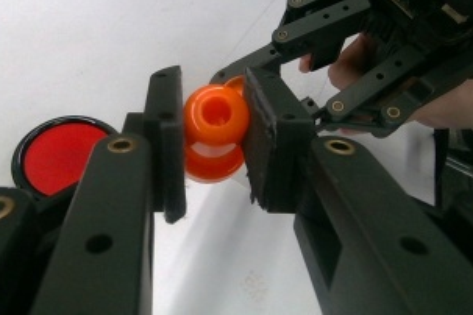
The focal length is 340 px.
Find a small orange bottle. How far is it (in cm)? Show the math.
Position in the image: (214, 108)
Edge pixels: (216, 84), (216, 180)
Span in pixels = 180 - 84 = 96 px
Actual span ~ 2.9 cm
Depth = focal length * actual span / span in pixels = 340 * 2.9 / 96 = 10.3 cm
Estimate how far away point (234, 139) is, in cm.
9.9
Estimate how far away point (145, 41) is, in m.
0.313
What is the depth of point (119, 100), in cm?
26.0
